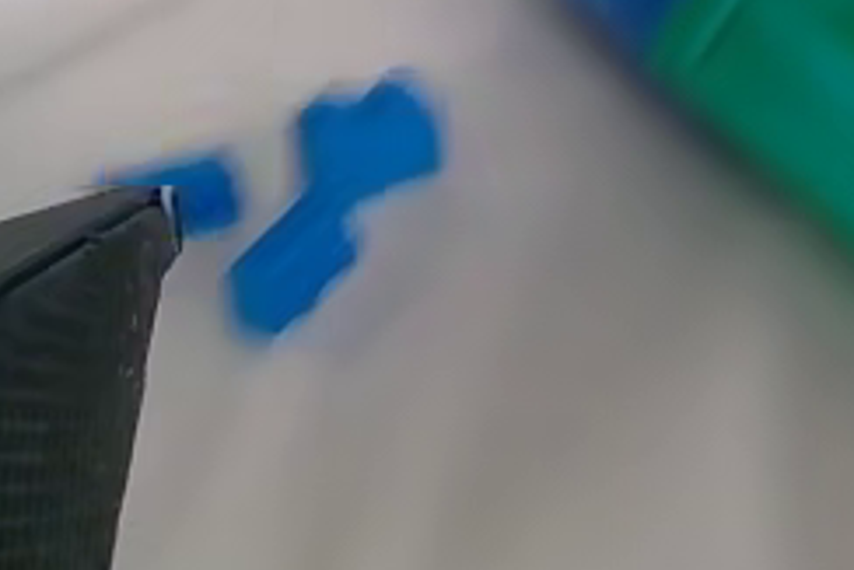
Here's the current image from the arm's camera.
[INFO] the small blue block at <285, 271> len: 3.1 cm
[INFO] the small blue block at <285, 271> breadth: 1.7 cm
